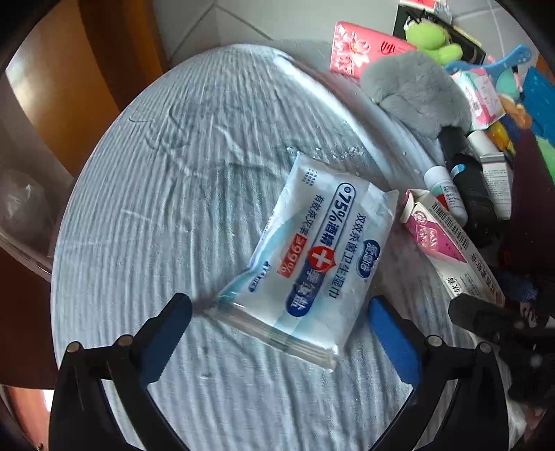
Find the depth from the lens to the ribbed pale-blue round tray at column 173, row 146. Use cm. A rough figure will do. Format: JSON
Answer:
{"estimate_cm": 17}
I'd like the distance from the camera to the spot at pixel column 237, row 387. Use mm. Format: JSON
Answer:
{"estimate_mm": 90}
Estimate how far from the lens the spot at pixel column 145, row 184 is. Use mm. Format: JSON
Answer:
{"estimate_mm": 150}
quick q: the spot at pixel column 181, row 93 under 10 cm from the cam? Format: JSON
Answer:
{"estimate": false}
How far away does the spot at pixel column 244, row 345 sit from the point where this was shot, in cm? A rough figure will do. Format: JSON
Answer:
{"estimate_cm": 10}
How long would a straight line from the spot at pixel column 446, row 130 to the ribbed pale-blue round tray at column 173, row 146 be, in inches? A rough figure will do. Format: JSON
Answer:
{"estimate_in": 11}
